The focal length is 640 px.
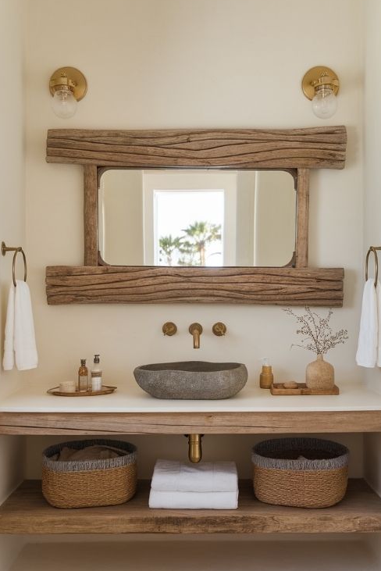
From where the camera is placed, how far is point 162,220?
9.45ft

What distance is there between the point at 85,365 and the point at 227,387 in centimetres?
69

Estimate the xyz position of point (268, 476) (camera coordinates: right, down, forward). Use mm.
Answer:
(310, 755, 2486)

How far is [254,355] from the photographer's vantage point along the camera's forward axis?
2.91m

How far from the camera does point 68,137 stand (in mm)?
2858

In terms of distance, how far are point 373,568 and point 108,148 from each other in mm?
2121

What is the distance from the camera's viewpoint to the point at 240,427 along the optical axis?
2372 millimetres

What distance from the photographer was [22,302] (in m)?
2.55

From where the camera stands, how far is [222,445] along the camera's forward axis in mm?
2903

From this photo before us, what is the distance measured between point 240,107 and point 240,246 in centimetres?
63

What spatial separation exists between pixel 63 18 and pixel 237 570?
252cm

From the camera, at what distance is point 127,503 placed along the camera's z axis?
2.51 metres

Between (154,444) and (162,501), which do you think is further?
(154,444)

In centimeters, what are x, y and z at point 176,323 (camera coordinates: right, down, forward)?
(-6, 18, 290)

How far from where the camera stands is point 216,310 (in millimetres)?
2901

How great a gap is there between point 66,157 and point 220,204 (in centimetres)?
72

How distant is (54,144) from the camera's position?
2855 mm

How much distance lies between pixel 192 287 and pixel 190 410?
650 millimetres

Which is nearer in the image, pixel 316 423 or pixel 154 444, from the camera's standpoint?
pixel 316 423

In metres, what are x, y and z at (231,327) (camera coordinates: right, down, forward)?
(0.19, 0.19, 2.90)
